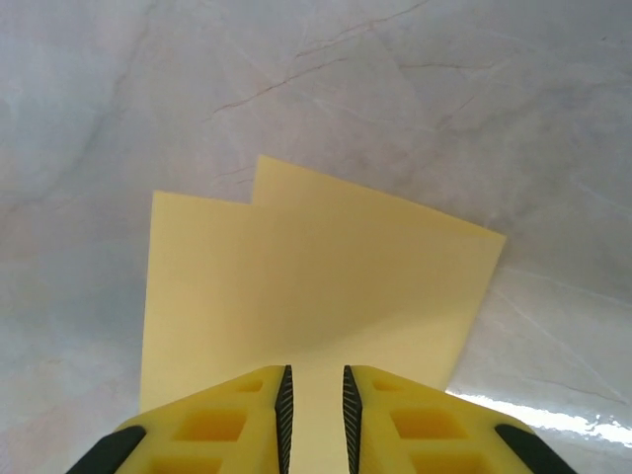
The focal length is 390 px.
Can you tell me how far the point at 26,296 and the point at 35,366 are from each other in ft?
0.204

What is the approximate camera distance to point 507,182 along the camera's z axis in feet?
0.367

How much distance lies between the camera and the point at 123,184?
210mm

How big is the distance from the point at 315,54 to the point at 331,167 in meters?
0.040

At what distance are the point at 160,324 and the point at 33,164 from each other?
0.496ft

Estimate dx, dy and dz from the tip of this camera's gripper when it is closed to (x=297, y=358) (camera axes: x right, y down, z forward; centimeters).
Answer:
(-0.7, 1.6, 7.2)

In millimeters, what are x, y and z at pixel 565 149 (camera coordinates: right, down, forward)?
(68, -24, 103)

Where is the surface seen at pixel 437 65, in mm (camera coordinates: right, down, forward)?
(38, -52, 116)

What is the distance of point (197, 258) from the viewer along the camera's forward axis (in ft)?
0.615

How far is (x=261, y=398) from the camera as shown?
0.236 ft

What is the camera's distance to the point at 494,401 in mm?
125

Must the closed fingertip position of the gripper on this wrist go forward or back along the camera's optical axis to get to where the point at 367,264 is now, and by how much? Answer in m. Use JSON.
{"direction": "forward", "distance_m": 0.047}

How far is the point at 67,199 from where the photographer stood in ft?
0.801

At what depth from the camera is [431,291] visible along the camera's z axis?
12.9 cm

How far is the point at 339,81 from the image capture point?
0.134 meters

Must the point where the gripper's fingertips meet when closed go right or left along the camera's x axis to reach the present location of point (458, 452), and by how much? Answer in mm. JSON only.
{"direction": "right", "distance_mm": 20}

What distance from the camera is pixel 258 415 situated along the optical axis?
0.218 feet

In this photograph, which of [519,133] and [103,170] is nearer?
[519,133]

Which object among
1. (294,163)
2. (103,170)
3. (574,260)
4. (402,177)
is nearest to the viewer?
(574,260)

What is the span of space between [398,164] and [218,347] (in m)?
0.125

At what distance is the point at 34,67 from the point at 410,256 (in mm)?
258

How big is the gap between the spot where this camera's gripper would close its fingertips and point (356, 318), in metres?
0.055

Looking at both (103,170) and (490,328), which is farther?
(103,170)

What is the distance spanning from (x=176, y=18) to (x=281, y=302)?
133 millimetres

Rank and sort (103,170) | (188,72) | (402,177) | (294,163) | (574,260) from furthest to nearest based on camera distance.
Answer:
1. (103,170)
2. (188,72)
3. (294,163)
4. (402,177)
5. (574,260)

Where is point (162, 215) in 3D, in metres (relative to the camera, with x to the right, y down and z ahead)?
(-0.076, -0.012, 0.197)

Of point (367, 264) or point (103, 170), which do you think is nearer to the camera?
point (367, 264)
